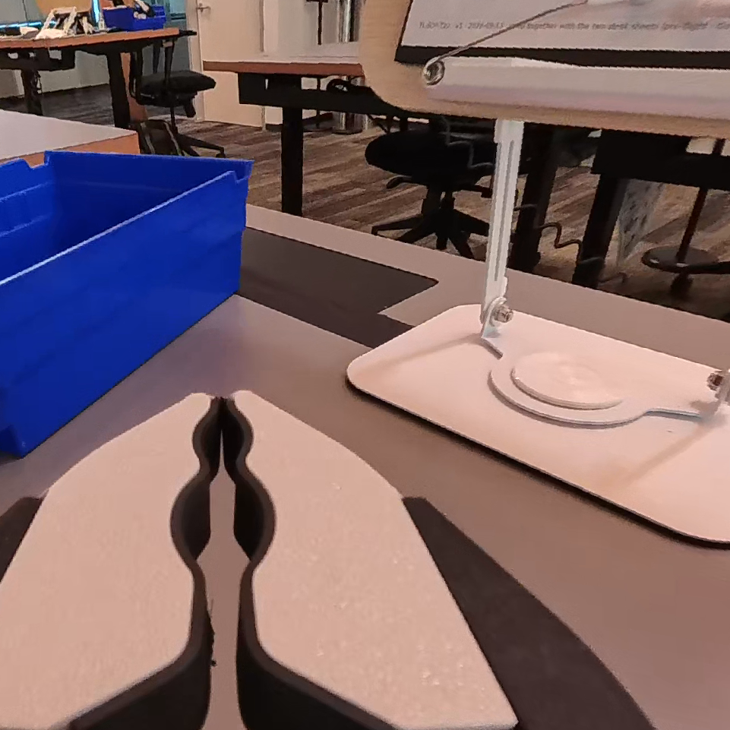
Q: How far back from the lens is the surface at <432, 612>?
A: The camera is 8 centimeters from the surface at <432, 612>.
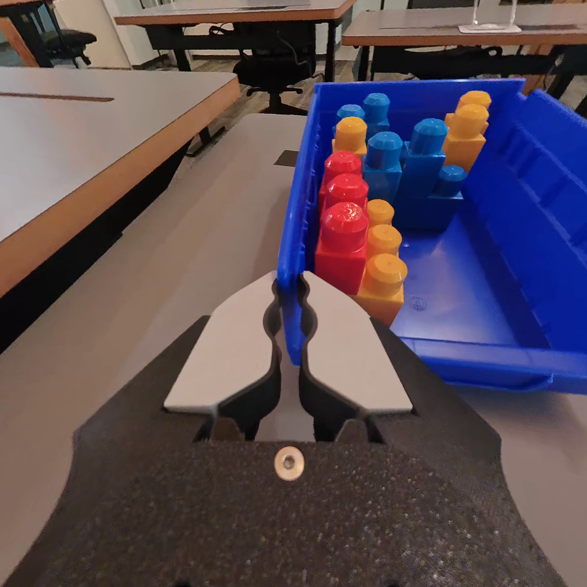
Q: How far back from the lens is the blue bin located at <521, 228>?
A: The camera is 22 centimeters from the blue bin located at <521, 228>.
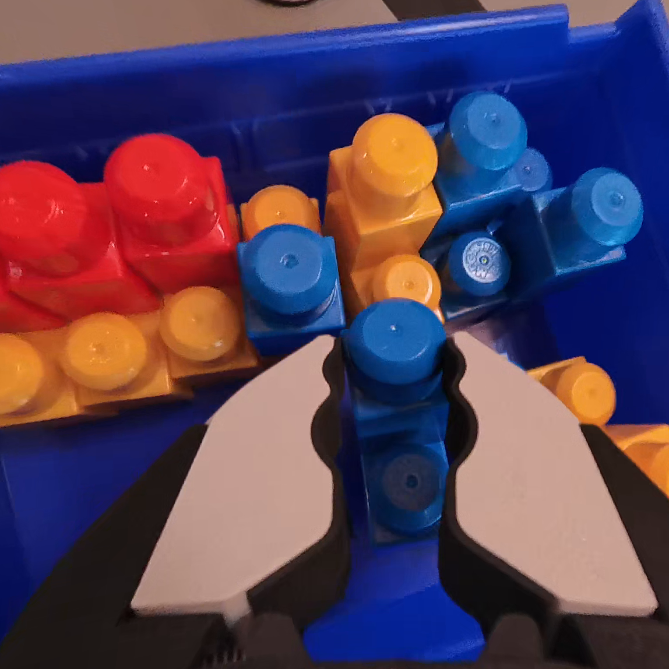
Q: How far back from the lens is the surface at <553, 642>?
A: The camera is 6 centimeters from the surface at <553, 642>.
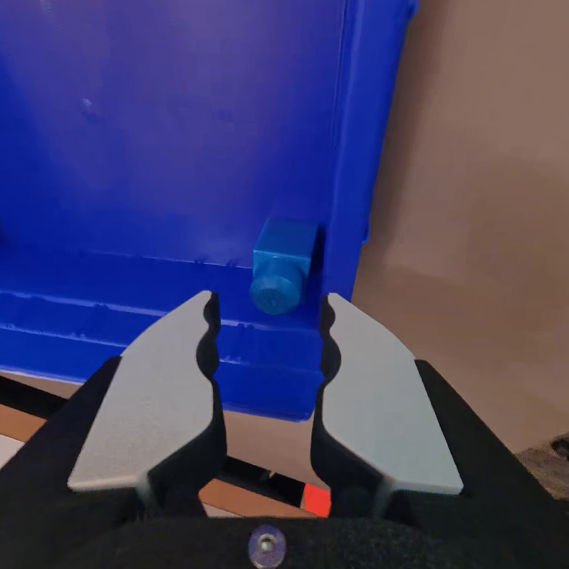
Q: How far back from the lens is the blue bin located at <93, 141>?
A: The camera is 19 centimeters from the blue bin located at <93, 141>.
